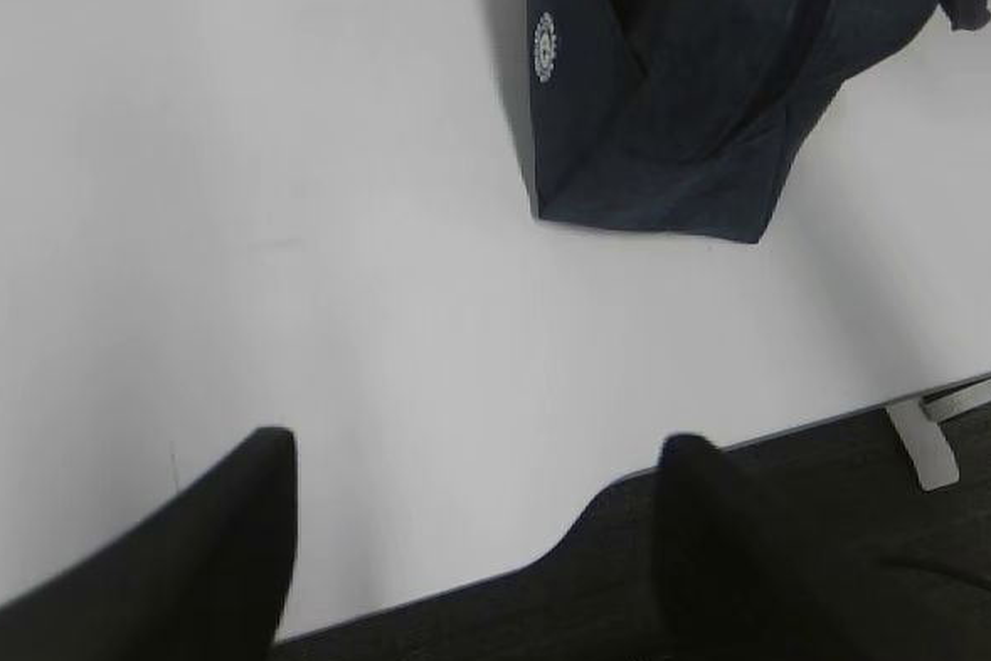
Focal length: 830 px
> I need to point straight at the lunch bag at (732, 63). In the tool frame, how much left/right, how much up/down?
10.0 centimeters to the right, then 2.8 centimeters up.
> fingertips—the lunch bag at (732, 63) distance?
24.8 centimeters.
